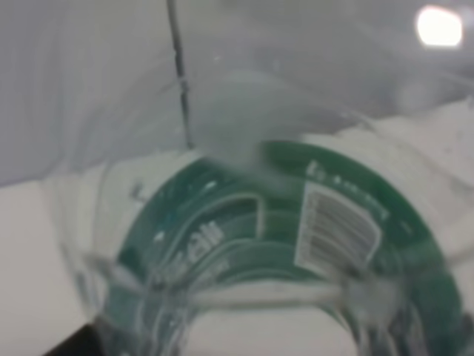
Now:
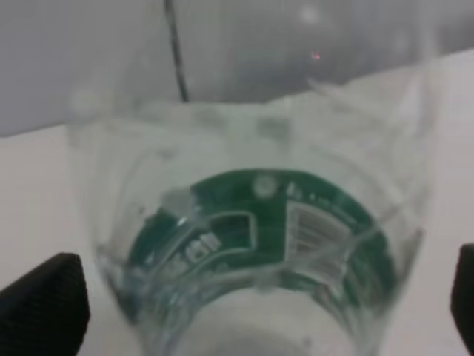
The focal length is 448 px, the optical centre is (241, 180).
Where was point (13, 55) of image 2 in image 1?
[17, 109]
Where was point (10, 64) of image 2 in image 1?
[14, 118]
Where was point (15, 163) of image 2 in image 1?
[18, 223]
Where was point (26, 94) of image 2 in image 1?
[29, 146]
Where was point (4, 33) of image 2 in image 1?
[8, 88]
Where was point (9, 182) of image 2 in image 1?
[12, 245]
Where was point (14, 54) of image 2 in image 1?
[18, 108]
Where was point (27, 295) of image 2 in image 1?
on the gripper
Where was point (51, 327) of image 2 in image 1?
on the gripper
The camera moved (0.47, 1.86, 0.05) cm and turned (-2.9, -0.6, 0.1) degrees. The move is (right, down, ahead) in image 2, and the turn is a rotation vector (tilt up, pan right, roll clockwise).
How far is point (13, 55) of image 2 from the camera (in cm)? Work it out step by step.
Match in image 1: (17, 109)
Lens distortion: small
Corrected for the turn = (17, 109) rotated by (2.9, 0.6, -0.1) degrees = (21, 86)
Parallax in y = 86 - 55 = 31 px
Pixels from centre = 86 - 180 = -94 px
Depth = (focal length · move down - pixels from centre · move ahead) / parallax = (448 · 1.86 - (-94) · 0.05) / 31 = (833.28 - (-4.7)) / 31 = 837.98 / 31 = 27.0 cm
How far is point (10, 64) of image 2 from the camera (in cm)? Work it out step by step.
Match in image 1: (14, 118)
Lens distortion: small
Corrected for the turn = (14, 118) rotated by (2.9, 0.6, -0.1) degrees = (18, 95)
Parallax in y = 95 - 64 = 31 px
Pixels from centre = 95 - 180 = -85 px
Depth = (focal length · move down - pixels from centre · move ahead) / parallax = (448 · 1.86 - (-85) · 0.05) / 31 = (833.28 - (-4.25)) / 31 = 837.53 / 31 = 27.0 cm
